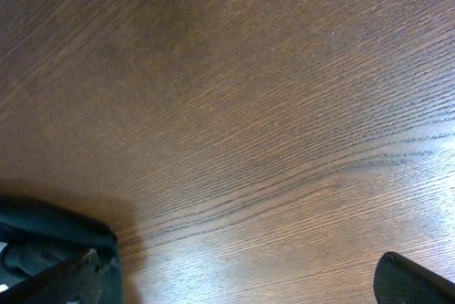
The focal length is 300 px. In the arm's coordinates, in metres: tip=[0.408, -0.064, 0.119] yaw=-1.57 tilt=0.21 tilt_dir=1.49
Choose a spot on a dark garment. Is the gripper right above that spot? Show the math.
Dark garment: at (43, 232)
Where the gripper would land: (276, 135)
Gap right in the image ≈ -0.220 m
Gap up in the image ≈ -0.113 m
Image right, in the arm's axes = (cos(yaw), sin(yaw)) = (cos(-1.57), sin(-1.57)) = (0.001, -1.000)
Image up, in the arm's axes = (-sin(yaw), cos(yaw)) = (1.000, 0.001)
Move = gap right · image right + gap up · image up = -0.220 · (0.001, -1.000) + (-0.113) · (1.000, 0.001) = (-0.113, 0.220) m
Target = tip + move = (0.408, -0.064) + (-0.113, 0.220) = (0.295, 0.156) m
Distance to move = √((-0.113)² + 0.220²) = 0.247 m
Lined up (within 0.02 m)? 0.247 ≥ 0.02, so no
